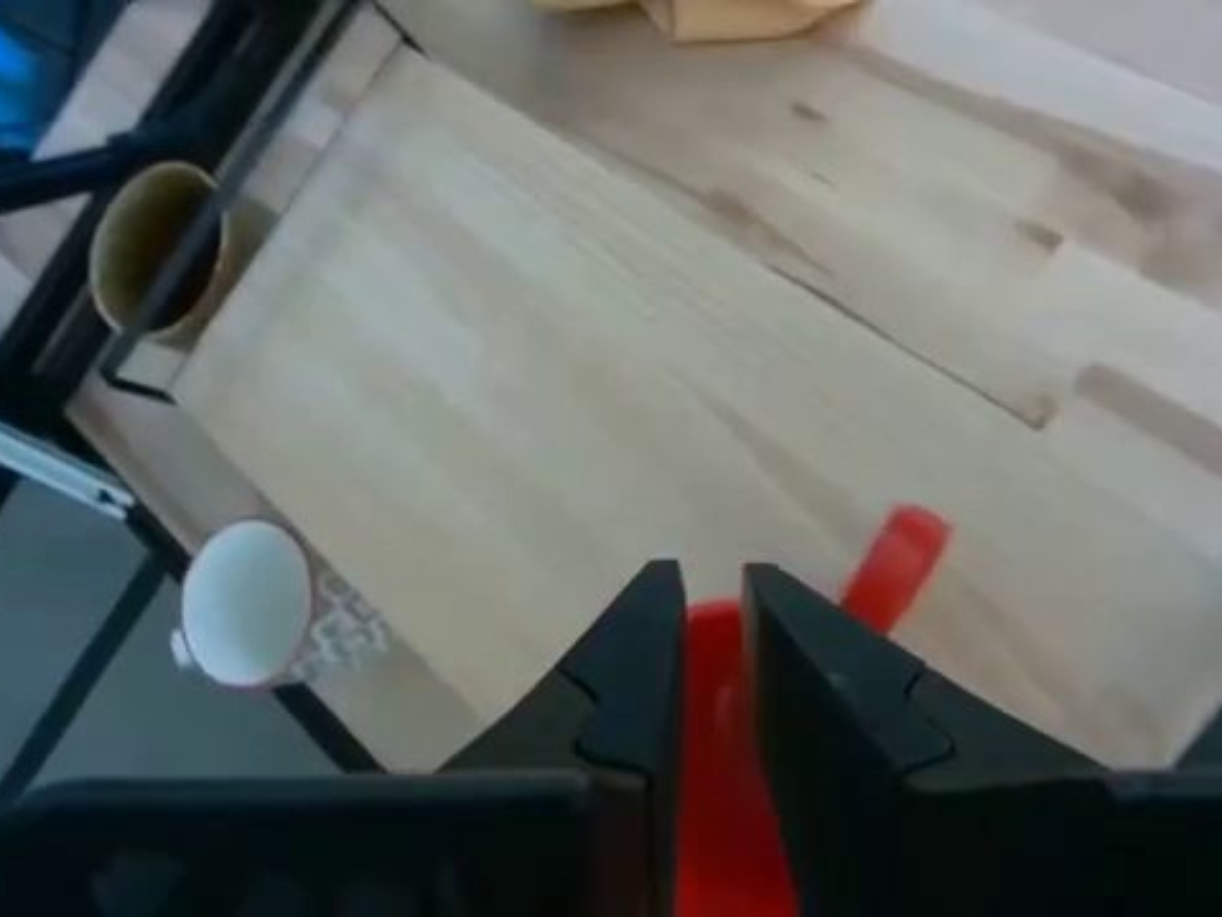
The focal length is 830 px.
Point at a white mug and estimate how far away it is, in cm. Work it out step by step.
Pixel: (281, 622)
Opposite edges: (193, 562), (318, 671)
Span in pixels = sqrt((318 - 193)^2 + (671 - 562)^2) = 166 px
True span: about 8.4 cm
Depth = focal length * true span / span in pixels = 830 * 8.4 / 166 = 42.0 cm
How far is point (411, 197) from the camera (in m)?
0.36
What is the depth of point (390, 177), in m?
0.36
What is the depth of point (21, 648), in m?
1.76
